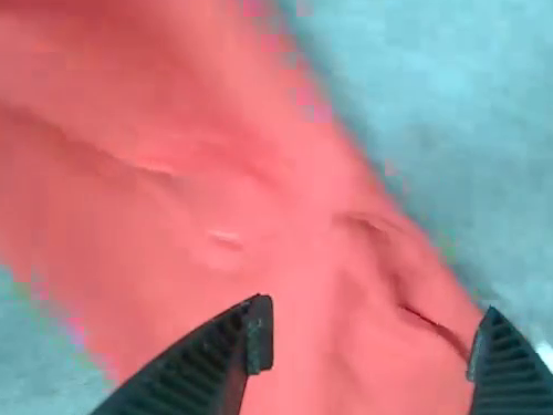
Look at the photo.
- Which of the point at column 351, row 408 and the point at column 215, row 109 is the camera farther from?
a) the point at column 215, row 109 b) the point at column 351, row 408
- b
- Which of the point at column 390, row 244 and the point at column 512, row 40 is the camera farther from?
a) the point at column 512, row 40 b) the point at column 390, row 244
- b
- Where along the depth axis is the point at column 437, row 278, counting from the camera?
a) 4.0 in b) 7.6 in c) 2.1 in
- b
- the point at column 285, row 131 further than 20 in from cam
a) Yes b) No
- b
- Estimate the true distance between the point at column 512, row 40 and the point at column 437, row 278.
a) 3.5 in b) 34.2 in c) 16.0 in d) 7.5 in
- a
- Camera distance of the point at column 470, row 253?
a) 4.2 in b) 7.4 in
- b
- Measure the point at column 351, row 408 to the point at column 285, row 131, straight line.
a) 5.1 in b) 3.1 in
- a
